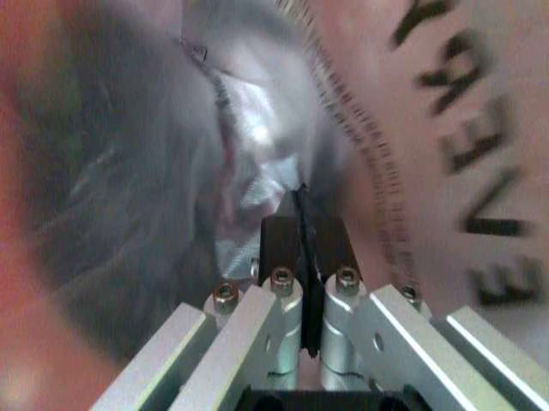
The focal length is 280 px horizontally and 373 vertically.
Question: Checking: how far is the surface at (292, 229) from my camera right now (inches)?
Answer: 4.7

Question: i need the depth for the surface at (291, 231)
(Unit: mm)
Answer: 118

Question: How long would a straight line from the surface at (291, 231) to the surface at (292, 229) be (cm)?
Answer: 0.1

